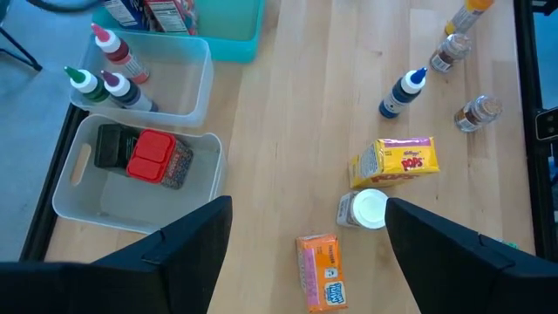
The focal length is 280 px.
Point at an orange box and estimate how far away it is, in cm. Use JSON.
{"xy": [323, 283], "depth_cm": 28.3}
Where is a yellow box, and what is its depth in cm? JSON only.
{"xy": [396, 160], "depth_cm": 31.2}
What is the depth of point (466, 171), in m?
0.437
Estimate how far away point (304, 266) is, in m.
0.303
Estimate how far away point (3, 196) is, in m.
1.263
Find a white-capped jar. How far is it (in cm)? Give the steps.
Position in the image: (361, 213)
Edge pixels: (360, 227), (363, 190)
Apparent span = √((363 - 360)² + (227 - 190)²) = 37 px
True span ≈ 4.1 cm
Distance = focal length × true span / apparent span = 280 × 4.1 / 37 = 31.0 cm
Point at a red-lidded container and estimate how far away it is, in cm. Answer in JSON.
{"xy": [159, 162], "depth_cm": 35.5}
